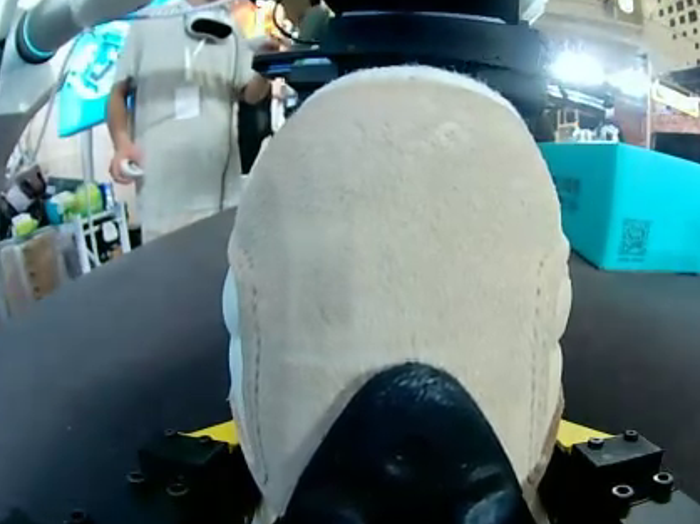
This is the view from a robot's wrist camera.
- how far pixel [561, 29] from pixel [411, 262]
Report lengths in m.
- Approx. 6.471 m.
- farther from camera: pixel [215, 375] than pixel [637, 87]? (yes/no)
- No.
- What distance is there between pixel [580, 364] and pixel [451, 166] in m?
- Approx. 0.166 m.
